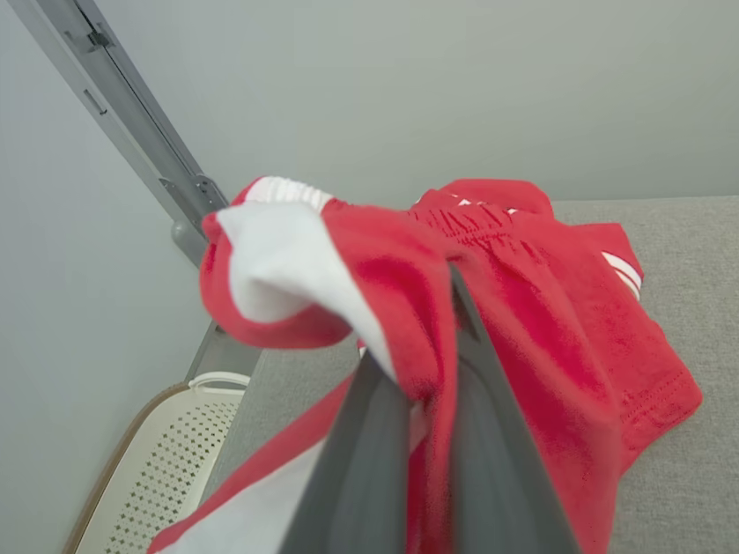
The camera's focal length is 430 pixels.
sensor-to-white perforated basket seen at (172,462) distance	590 mm
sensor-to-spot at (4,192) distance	462 mm
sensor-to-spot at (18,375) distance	476 mm
